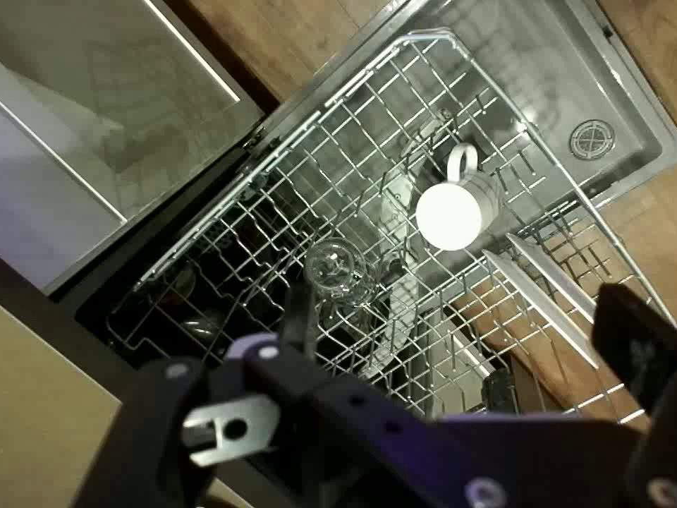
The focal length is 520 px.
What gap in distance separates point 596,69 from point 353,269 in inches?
15.25

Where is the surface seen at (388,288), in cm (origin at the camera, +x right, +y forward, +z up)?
(7.4, 75.5, -5.0)

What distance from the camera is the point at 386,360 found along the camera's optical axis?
0.876m

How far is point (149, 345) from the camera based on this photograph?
27.84 inches

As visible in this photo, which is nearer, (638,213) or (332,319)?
(332,319)

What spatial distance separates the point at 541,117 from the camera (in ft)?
2.106

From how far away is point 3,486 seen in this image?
61.7 centimetres

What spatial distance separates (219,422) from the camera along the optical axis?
0.107 m

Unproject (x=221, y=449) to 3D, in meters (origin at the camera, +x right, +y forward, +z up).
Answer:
(-0.024, 0.110, -0.041)

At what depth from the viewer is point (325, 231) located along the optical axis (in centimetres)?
77.1

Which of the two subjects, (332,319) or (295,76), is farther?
(295,76)

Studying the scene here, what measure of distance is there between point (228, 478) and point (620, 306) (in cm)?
51.6

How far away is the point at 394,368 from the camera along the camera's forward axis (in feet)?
2.783

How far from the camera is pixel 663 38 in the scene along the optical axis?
1033mm

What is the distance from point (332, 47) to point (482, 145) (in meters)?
0.636

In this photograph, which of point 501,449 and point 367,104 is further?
point 367,104

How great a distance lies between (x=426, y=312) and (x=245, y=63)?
760mm

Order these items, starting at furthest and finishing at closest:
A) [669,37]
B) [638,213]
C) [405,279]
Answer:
[638,213] > [669,37] > [405,279]

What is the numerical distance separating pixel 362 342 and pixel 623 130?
476mm

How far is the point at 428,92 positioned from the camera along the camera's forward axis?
0.644 m

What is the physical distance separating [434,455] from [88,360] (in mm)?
514

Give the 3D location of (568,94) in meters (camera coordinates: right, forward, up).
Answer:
(0.283, 0.624, 0.195)

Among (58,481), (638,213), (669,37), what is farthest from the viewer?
(638,213)
